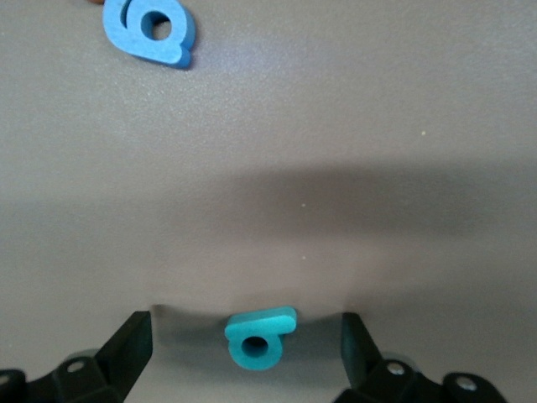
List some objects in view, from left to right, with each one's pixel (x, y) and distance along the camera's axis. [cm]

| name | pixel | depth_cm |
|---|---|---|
| blue foam letter | [128, 24] | 12.1 |
| blue foam letter | [255, 338] | 14.8 |

